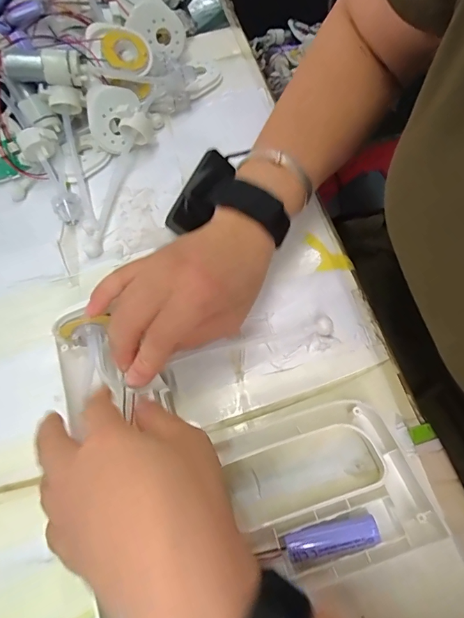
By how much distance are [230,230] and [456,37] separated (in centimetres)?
15.8

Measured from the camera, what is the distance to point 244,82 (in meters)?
0.409

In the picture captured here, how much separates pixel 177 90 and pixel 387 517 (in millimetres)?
401

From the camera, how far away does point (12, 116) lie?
375mm

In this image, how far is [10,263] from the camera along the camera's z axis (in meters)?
0.338

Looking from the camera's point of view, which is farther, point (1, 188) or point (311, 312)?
point (1, 188)

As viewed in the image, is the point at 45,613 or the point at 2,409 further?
the point at 2,409

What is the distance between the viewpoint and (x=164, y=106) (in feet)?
1.291

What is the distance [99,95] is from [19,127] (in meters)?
0.090

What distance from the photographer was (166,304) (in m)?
0.233

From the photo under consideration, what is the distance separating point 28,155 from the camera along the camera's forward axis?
1.196 feet

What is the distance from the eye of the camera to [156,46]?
40.4cm

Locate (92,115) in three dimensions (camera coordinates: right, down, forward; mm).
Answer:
(-125, -176, 360)

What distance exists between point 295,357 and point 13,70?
1.083 ft

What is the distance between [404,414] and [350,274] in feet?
0.370

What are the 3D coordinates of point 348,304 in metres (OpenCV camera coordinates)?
(0.093, -0.004, 0.307)

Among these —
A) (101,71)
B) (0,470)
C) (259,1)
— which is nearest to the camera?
(0,470)

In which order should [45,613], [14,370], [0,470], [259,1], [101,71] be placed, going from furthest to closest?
1. [259,1]
2. [101,71]
3. [14,370]
4. [0,470]
5. [45,613]

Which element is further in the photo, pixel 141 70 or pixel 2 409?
pixel 141 70

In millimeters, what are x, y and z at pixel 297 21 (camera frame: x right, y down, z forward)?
(132, -568, 756)

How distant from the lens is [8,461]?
0.273 m

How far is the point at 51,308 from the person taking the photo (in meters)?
0.320

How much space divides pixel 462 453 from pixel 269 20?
810mm
